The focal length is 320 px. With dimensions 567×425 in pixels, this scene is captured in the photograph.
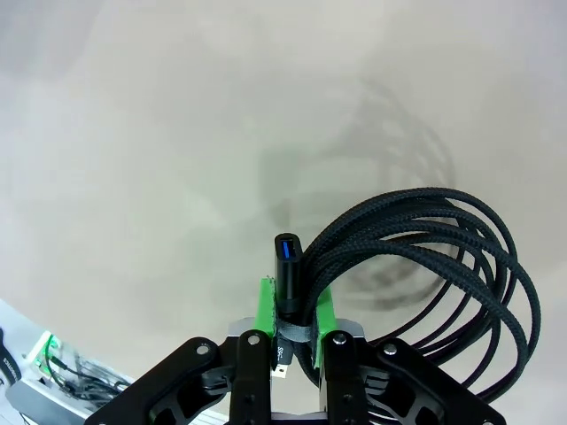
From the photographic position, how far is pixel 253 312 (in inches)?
8.38

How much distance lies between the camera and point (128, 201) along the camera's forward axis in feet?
0.613

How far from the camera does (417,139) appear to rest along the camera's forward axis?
0.515 feet

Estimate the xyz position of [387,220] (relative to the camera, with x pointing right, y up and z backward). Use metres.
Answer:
(0.042, 0.000, -0.126)

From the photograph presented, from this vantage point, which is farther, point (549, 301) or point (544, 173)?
point (549, 301)

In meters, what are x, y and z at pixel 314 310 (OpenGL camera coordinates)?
(0.012, -0.038, -0.131)

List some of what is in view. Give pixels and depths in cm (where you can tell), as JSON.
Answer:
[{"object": "USB plug", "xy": [288, 252], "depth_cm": 12.4}, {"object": "coiled black braided cable", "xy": [426, 263]}]

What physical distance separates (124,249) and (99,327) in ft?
0.328

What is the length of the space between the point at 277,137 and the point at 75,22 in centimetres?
15.2

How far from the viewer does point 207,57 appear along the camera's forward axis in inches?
5.86

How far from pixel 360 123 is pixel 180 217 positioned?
11.7 centimetres

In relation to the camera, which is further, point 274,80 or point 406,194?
point 274,80

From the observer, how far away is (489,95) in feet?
0.464

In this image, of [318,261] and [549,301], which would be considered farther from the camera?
[549,301]

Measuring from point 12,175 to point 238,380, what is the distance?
0.801ft

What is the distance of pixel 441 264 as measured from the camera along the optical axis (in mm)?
110

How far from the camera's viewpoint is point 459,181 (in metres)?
0.163

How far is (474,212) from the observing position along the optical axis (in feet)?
0.543
